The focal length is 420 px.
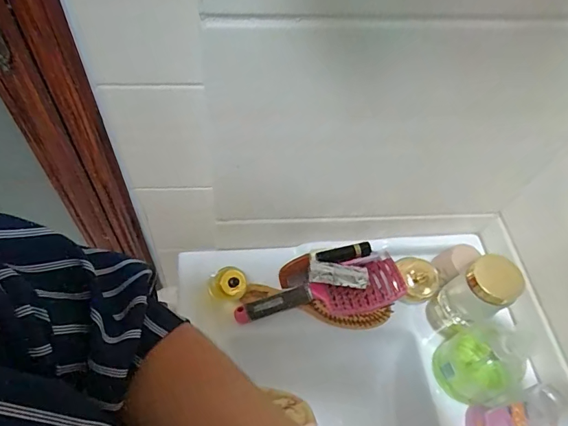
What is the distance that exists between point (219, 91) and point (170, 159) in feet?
0.729

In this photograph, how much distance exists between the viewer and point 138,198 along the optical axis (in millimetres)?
967

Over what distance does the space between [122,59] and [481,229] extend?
0.601m

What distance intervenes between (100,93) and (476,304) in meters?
0.676

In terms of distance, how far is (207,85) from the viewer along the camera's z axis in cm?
69.3

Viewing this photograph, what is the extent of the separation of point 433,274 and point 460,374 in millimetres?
134

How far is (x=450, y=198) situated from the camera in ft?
1.903

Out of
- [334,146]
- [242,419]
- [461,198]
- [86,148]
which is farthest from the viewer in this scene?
[86,148]

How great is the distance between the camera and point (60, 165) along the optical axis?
80.1 cm

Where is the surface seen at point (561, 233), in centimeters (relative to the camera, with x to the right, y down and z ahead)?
(33.6, 2.5, 53.5)

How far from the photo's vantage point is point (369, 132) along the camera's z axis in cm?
45.7

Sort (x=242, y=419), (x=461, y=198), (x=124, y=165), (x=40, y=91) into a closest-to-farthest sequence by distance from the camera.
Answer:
(x=242, y=419)
(x=461, y=198)
(x=40, y=91)
(x=124, y=165)

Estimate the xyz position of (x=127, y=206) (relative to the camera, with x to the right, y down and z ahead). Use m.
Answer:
(-0.345, -0.014, 0.892)

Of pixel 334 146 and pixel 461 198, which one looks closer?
pixel 334 146

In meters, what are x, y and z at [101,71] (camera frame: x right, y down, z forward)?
(-0.295, -0.228, 0.652)

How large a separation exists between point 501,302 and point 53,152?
30.68 inches

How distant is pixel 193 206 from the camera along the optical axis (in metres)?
1.005

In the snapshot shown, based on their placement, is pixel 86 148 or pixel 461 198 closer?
pixel 461 198

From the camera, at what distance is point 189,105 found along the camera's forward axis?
29.04 inches

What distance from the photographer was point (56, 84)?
0.623 m

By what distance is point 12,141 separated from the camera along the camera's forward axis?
0.709 meters

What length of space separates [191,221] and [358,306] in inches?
23.20

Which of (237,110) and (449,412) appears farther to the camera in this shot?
(237,110)
